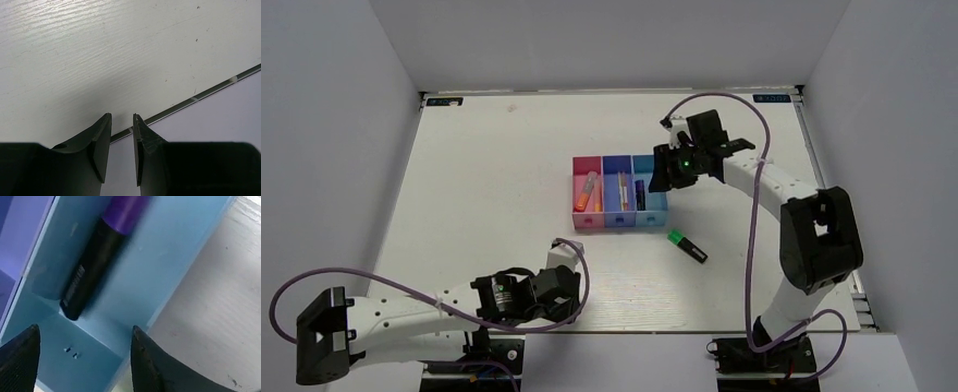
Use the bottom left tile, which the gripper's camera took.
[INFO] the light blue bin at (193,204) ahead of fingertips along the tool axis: 0.087m
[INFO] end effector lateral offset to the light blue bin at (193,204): Right by 0.066m
